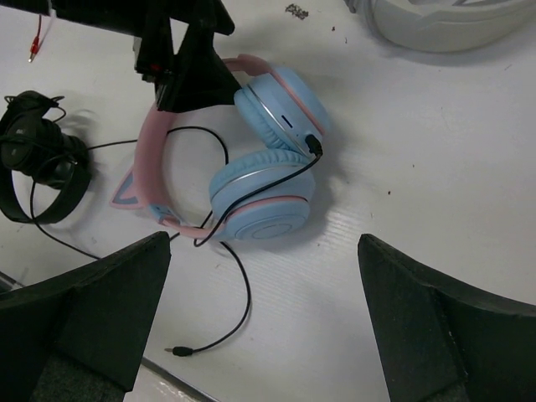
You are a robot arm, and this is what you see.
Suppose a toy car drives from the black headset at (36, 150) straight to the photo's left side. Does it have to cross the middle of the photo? no
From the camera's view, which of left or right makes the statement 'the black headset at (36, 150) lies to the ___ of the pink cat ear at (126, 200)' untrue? right
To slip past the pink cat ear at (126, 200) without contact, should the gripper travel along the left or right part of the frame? right
